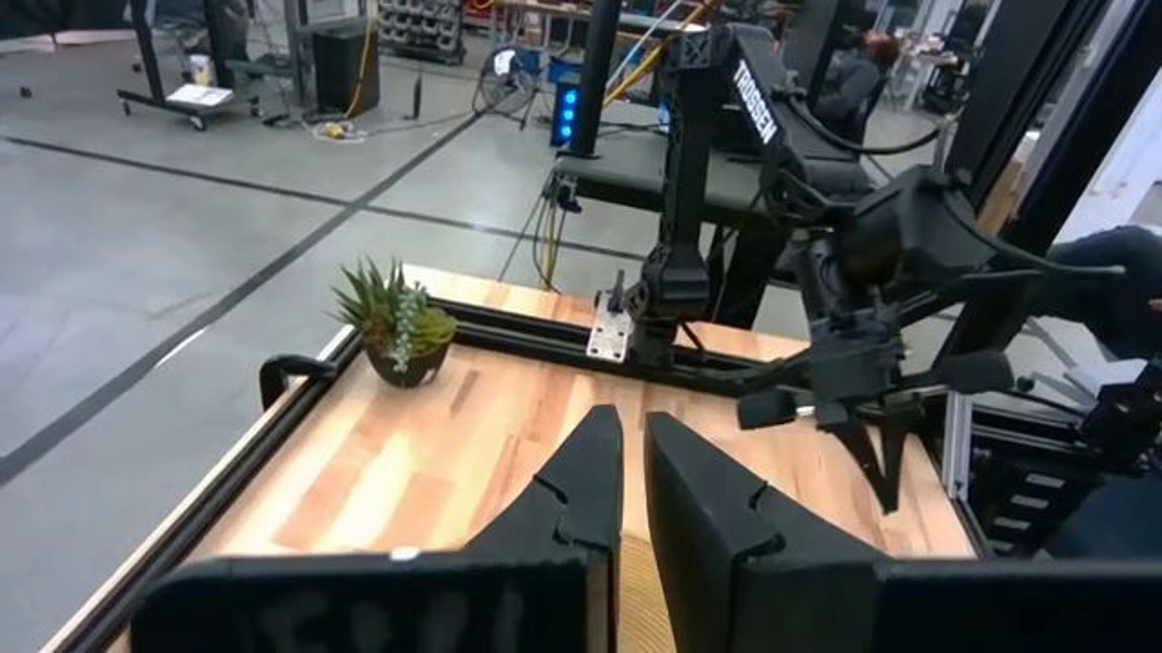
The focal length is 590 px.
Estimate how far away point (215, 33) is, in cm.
377.7
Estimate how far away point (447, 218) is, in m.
3.122
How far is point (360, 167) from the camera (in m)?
3.565
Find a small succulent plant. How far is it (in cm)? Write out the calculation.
Position in the image: (405, 327)
Edge pixels: (349, 269), (426, 353)
Apparent size = sqrt((426 - 349)^2 + (353 - 269)^2) = 114 px
True size ≈ 13.3 cm
Distance = focal length * true size / apparent size = 590 * 13.3 / 114 = 68.8 cm
